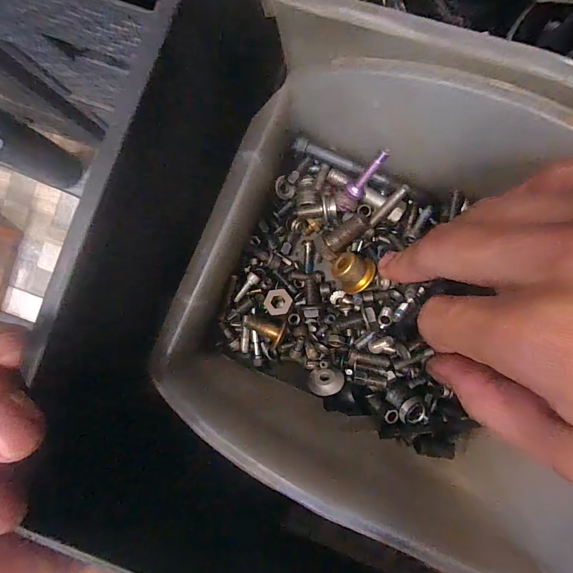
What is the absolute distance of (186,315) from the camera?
16.9cm

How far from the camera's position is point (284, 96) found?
16.7cm

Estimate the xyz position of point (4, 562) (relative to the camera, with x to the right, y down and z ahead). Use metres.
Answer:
(-0.096, 0.094, 0.113)

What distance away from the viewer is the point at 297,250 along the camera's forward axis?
9.10 inches

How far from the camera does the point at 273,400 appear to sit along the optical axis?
193mm

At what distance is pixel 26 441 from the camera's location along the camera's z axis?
4.09 inches

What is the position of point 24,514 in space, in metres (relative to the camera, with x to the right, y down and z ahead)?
(-0.086, 0.075, 0.110)

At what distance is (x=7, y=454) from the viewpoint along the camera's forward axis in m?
0.10

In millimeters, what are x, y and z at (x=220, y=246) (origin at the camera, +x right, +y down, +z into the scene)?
(-32, -19, 169)

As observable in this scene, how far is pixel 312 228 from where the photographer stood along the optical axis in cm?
22.1

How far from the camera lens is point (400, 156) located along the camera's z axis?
7.23 inches

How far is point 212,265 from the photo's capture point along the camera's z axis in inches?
6.67

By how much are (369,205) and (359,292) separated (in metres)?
0.05
